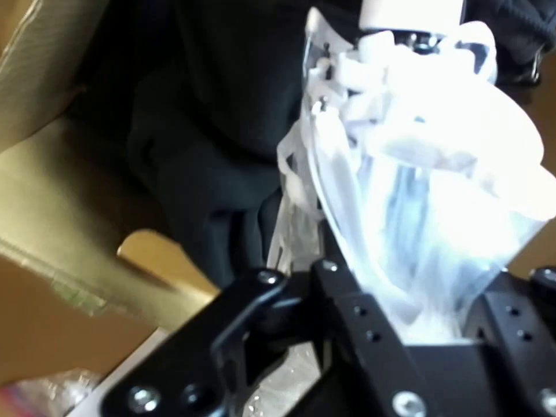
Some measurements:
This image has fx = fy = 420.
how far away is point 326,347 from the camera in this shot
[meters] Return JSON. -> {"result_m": 0.106}
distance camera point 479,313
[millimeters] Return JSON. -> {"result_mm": 100}
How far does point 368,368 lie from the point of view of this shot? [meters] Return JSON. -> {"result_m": 0.076}
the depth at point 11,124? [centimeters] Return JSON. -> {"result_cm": 28.8}
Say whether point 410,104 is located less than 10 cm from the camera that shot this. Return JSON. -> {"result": false}
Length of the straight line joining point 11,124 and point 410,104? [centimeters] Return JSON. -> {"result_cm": 26.2}
